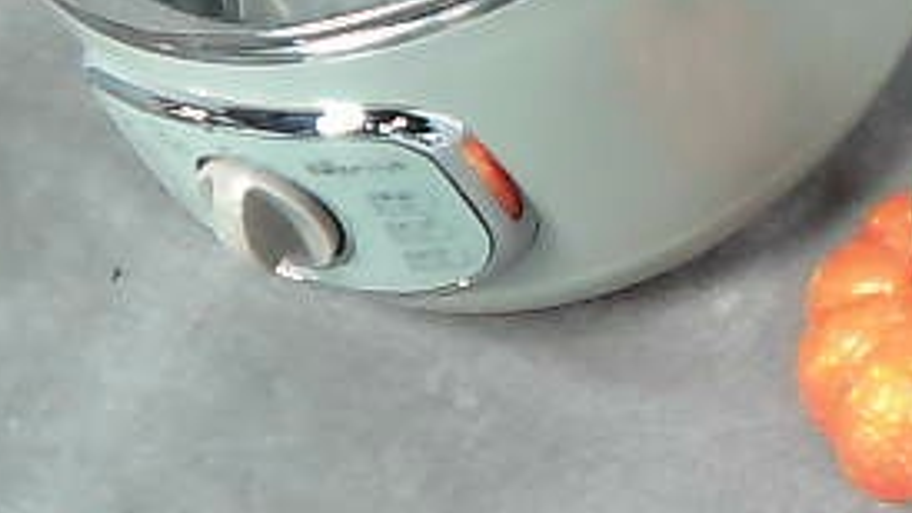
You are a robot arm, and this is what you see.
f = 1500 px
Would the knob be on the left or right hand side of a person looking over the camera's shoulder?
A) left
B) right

A

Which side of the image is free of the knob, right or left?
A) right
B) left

A

